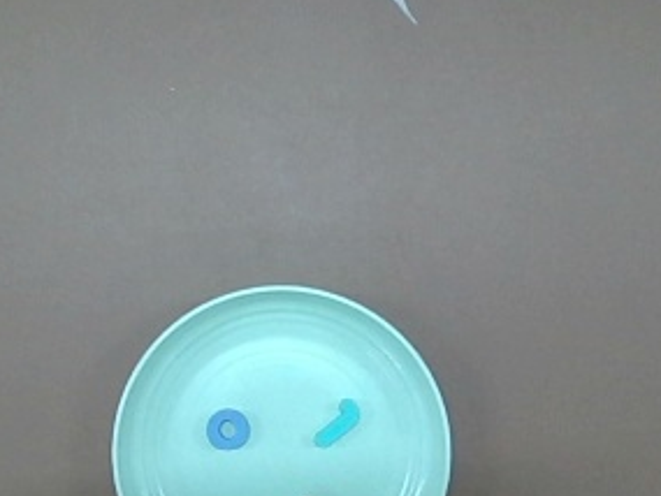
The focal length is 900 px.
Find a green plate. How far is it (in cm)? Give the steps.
Position in the image: (281, 427)
Endpoints: (114, 454), (448, 454)
Span in the image = 448 − 114 = 334 px
Physical span ≈ 19.5 cm
Distance = focal length × physical span / span in the image = 900 × 19.5 / 334 = 52.5 cm
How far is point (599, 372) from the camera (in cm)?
54.7
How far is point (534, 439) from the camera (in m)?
0.55
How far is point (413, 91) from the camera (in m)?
0.54
